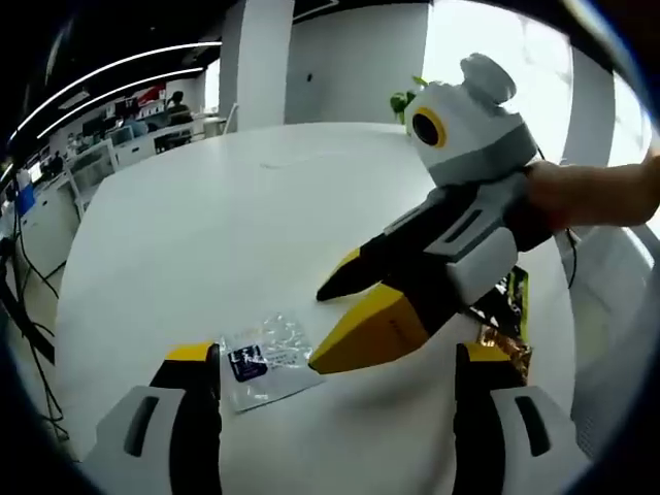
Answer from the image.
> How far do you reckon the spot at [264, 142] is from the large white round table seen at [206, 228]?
0.487 metres
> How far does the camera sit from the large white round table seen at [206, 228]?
0.229 metres
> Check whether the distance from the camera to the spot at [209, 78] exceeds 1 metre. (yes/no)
yes
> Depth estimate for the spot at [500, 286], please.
0.185 metres
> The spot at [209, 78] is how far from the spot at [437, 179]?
6.438 metres
